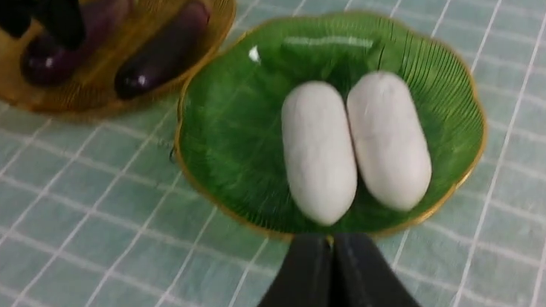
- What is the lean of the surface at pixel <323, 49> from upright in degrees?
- 53°
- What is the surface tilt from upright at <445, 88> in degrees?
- 37°
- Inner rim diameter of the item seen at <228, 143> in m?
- 0.23 m
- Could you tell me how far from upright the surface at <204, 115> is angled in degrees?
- 37°
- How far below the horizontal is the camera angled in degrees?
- 49°
